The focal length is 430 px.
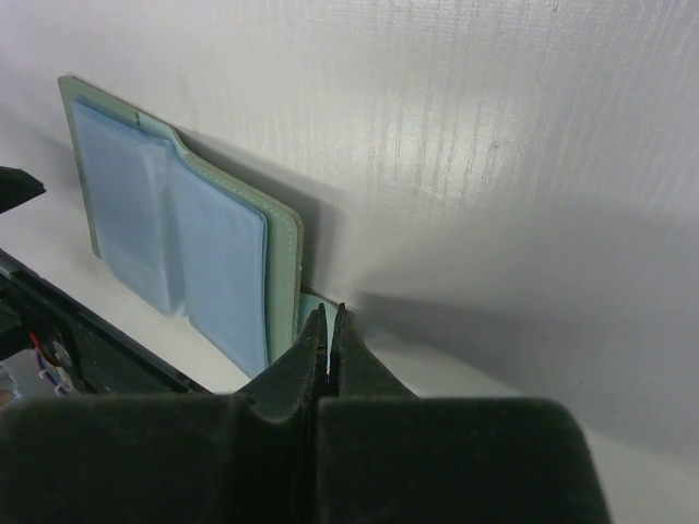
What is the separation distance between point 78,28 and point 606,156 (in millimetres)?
210

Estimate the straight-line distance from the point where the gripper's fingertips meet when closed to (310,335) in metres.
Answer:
0.032

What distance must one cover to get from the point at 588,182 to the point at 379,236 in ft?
0.202

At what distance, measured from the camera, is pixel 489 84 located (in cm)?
10.0

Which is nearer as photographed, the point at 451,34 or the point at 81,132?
the point at 451,34

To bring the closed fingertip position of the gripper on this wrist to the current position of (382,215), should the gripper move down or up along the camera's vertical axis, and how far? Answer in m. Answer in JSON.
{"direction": "up", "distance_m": 0.035}

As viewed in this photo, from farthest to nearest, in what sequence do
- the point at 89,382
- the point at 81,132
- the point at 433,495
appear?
the point at 89,382, the point at 81,132, the point at 433,495

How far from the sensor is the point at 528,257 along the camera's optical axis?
11.3cm

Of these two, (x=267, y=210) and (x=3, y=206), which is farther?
(x=3, y=206)

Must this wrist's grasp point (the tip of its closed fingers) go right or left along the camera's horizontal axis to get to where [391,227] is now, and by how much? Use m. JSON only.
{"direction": "right", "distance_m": 0.018}

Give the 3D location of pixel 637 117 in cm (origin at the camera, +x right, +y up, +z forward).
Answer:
(5.8, 3.0, 8.7)

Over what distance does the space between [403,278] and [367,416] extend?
109mm

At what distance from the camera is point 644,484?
12.3 cm

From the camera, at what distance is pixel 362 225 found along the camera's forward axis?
140 mm

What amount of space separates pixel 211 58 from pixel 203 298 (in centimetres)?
10.1

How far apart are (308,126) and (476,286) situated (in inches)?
2.82

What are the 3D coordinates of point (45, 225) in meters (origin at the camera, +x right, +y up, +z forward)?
(-0.224, 0.028, 0.309)

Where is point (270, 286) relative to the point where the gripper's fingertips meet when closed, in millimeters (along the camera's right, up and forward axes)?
(-24, 11, 10)

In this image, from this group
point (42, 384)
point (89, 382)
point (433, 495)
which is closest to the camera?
point (433, 495)

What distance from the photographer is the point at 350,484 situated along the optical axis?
3.0 cm

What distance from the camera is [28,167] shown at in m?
0.278

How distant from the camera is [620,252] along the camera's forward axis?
0.100m

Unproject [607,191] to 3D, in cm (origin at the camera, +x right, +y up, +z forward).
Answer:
(5.8, 1.6, 9.6)

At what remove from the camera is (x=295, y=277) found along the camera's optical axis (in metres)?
0.151

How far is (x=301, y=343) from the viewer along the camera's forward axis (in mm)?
111

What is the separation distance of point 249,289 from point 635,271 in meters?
0.124

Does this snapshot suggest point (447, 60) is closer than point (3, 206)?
Yes
